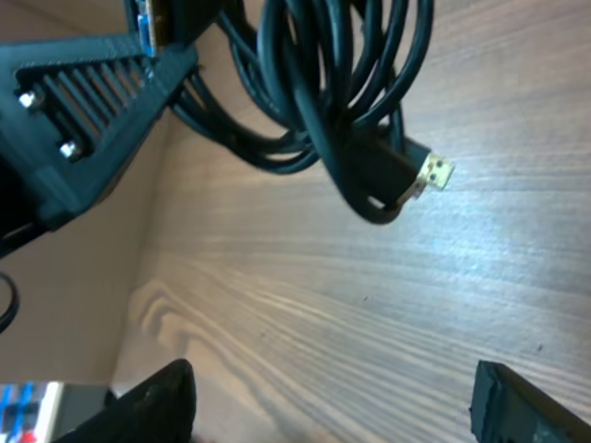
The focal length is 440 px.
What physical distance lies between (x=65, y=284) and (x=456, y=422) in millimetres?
811

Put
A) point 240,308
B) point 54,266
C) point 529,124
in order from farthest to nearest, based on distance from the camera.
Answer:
point 54,266
point 240,308
point 529,124

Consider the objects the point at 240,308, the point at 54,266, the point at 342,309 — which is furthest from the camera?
the point at 54,266

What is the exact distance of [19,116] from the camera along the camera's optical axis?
6.40 inches

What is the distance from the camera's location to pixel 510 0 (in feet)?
1.08

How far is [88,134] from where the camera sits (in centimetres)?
17.4

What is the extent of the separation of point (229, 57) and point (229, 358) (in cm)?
51.3

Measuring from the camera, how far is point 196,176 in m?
0.79

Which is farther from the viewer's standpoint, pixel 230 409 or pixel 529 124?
pixel 230 409

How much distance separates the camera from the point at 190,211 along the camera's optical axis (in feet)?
2.56

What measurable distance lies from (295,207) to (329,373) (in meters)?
0.19

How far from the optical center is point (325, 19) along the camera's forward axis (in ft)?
0.38

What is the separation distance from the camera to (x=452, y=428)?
0.30 meters

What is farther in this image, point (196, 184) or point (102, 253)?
point (102, 253)

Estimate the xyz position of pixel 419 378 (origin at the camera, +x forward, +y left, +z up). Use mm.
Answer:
(328, -96, -121)

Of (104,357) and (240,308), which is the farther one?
(104,357)

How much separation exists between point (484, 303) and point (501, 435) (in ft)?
0.77

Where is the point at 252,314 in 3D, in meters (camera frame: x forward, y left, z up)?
(0.547, 0.051, -0.114)

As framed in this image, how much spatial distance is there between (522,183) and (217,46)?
703mm

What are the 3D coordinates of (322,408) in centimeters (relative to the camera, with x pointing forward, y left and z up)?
(41.0, -2.6, -17.6)

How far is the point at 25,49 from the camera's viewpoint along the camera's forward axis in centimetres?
16.3

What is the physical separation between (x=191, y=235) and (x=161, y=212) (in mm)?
186

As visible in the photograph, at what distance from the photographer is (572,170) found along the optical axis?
0.26m
